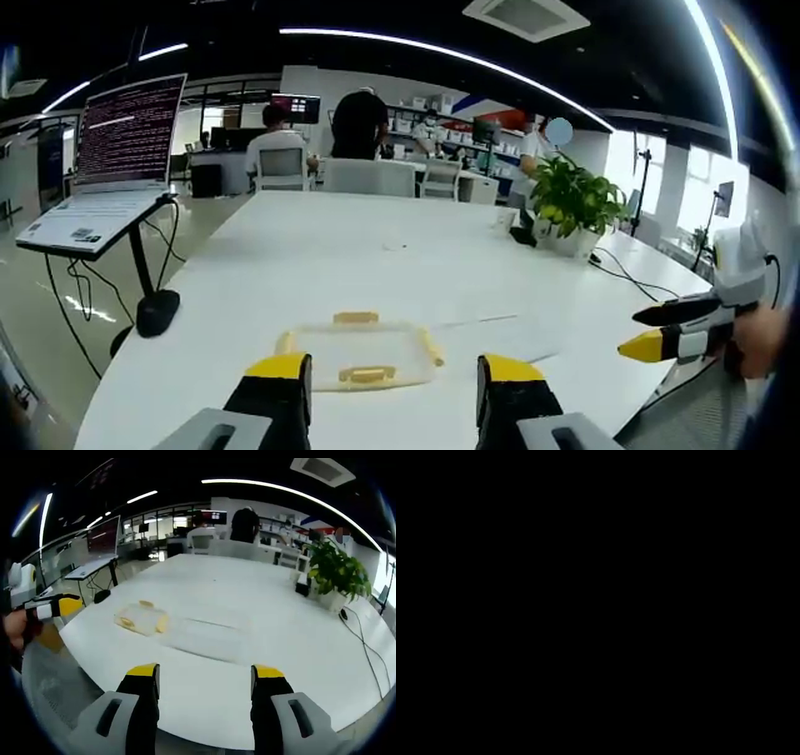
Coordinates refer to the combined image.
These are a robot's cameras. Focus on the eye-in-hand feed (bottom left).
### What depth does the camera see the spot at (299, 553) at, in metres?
Approx. 2.224 metres

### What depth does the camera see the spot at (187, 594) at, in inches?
Approx. 19.5 inches

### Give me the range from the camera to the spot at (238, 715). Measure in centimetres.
Approx. 15.8 centimetres

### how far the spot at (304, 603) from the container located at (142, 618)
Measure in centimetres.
Approx. 64.3 centimetres

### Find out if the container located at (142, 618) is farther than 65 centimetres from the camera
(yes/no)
No

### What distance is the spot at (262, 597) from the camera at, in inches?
Approx. 19.0 inches

